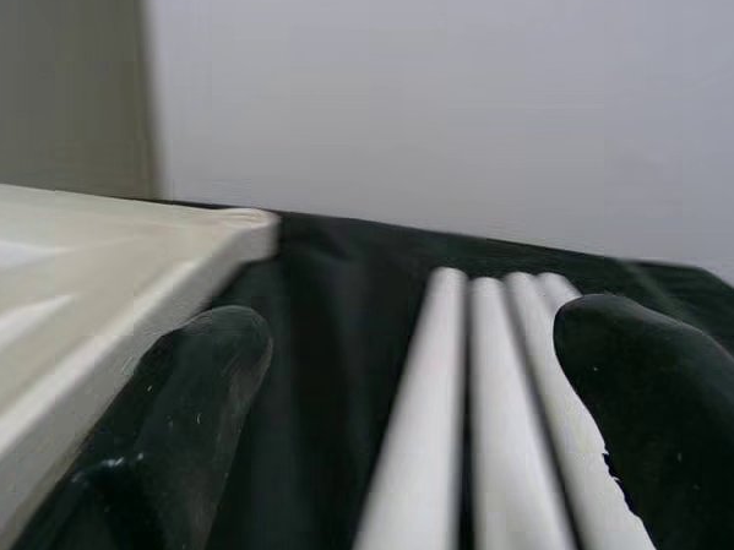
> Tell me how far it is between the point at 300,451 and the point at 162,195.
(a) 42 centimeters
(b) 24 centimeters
a
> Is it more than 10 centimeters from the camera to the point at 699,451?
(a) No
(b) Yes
a
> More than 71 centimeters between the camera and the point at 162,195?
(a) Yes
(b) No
b
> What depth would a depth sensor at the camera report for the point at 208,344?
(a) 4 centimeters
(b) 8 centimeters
b
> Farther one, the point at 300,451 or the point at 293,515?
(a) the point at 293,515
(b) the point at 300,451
b
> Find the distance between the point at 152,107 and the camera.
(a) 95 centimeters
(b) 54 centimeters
b
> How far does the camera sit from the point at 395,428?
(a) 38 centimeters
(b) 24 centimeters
b
